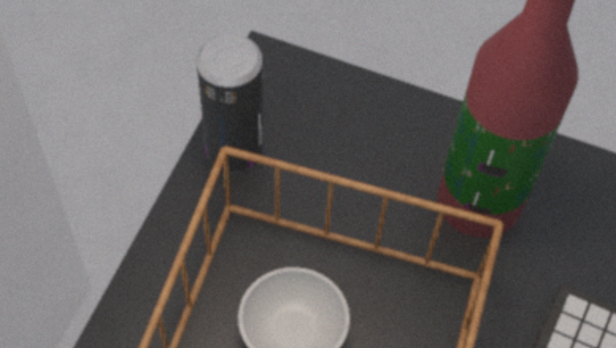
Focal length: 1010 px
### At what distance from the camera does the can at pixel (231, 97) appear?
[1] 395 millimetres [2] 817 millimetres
[2]

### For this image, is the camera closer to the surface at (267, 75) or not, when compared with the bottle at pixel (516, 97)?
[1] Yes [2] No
[2]

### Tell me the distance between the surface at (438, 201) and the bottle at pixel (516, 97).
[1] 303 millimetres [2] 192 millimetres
[2]

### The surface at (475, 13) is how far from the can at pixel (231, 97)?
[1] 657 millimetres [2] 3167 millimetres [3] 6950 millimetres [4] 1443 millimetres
[4]

